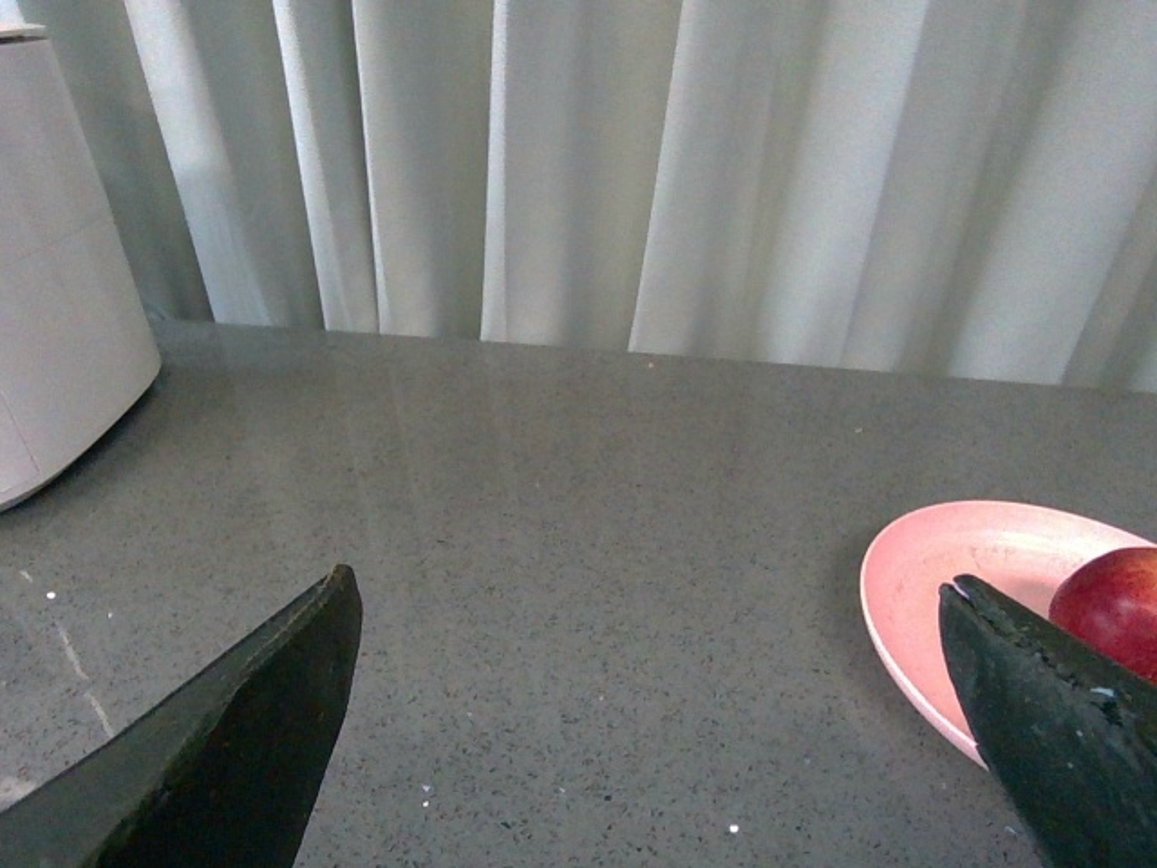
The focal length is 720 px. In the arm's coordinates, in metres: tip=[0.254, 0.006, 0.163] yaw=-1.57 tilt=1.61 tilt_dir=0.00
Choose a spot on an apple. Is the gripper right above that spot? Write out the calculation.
Apple: pixel (1107, 604)
Spot straight below the gripper: below the image
Offset right in the image ≈ 0.256 m
Offset up in the image ≈ 0.191 m
Image right, in the arm's axes = (cos(yaw), sin(yaw)) = (cos(-1.57), sin(-1.57)) = (0.001, -1.000)
Image up, in the arm's axes = (-sin(yaw), cos(yaw)) = (1.000, 0.001)
Move = offset right · image right + offset up · image up = 0.256 · (0.001, -1.000) + 0.191 · (1.000, 0.001) = (0.191, -0.256) m
Goal = tip + move = (0.254, 0.006) + (0.191, -0.256) = (0.445, -0.250) m
Distance to move = √(0.191² + (-0.256)²) = 0.319 m
Lined up (within 0.02 m)? 0.319 ≥ 0.02, so no
